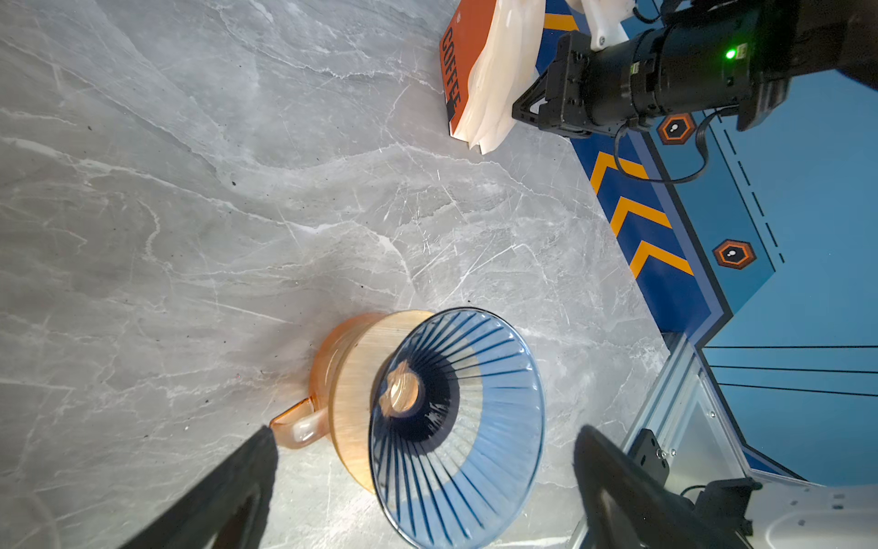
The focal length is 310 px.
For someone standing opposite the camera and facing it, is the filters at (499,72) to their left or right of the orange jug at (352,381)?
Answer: left
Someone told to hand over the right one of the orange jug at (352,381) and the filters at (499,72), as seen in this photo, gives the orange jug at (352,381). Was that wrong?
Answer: yes
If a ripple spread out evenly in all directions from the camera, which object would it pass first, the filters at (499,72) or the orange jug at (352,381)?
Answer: the orange jug
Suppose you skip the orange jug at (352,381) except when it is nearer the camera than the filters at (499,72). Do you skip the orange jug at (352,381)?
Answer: no
